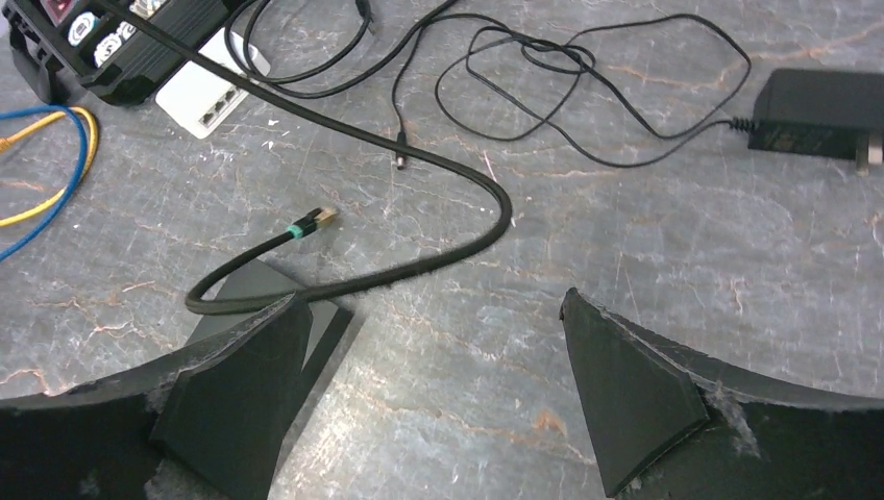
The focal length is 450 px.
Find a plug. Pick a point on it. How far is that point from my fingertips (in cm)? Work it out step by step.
Where the fingertips would meet: pixel (435, 302), depth ≈ 15.0 cm
Plug: pixel (817, 119), depth ≈ 26.8 cm
Forward = object depth - fingertip depth = 26.8 - 15.0 = 11.8 cm
Right of the fingertips ≈ 22.8 cm
Down from the fingertips ≈ -9.6 cm
Straight-line distance = √(forward² + right² + down²) = √(11.8² + 22.8² + (-9.6)²) = 27.4 cm
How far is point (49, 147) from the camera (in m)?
0.501
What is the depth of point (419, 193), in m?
0.358
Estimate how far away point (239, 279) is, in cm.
34.4
